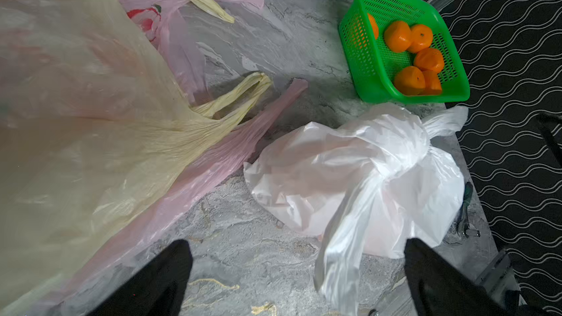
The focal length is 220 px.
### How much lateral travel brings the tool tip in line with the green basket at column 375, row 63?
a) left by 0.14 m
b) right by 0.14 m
b

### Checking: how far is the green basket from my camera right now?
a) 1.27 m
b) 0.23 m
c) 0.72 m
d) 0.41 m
d

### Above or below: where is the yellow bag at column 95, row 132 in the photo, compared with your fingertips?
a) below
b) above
b

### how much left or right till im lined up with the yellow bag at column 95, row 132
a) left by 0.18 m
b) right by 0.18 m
a

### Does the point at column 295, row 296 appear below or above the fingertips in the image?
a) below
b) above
a

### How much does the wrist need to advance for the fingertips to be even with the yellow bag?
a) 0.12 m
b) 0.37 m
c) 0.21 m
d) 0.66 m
a

